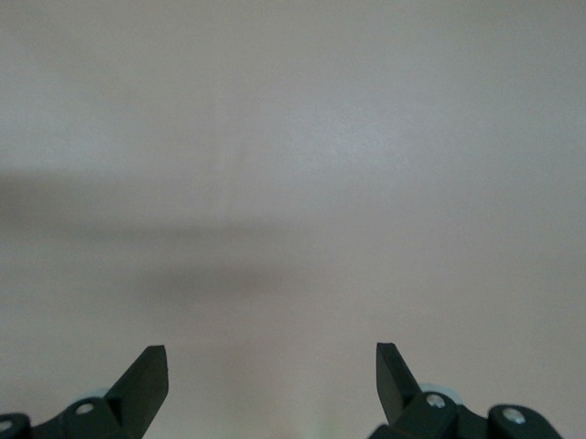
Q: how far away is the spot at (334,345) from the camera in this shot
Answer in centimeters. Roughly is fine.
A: 66 cm
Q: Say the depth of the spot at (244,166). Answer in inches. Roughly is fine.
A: 24 in
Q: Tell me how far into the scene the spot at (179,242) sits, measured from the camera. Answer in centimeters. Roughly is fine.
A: 63 cm
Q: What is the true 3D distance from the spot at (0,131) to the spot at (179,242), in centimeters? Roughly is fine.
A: 36 cm
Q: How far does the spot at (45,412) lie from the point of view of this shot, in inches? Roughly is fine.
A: 27 in
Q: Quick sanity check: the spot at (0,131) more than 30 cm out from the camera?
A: yes
